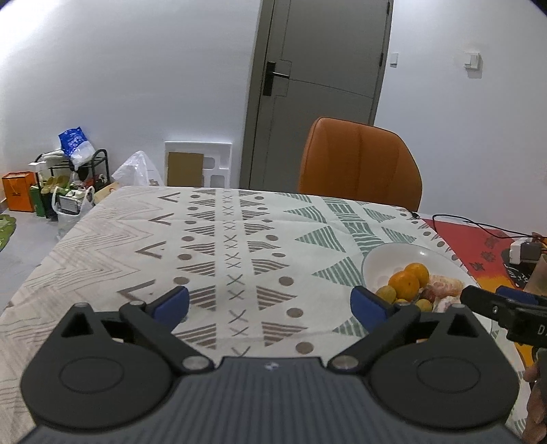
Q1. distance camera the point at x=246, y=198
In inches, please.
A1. approx. 19.6 inches

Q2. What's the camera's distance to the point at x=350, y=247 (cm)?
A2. approx. 39.3 centimetres

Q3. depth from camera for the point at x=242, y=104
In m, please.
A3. approx. 1.500 metres

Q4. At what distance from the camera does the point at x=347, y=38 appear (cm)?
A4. approx. 130.0 centimetres

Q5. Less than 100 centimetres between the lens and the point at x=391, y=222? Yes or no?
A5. yes

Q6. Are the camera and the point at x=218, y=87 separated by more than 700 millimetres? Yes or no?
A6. yes

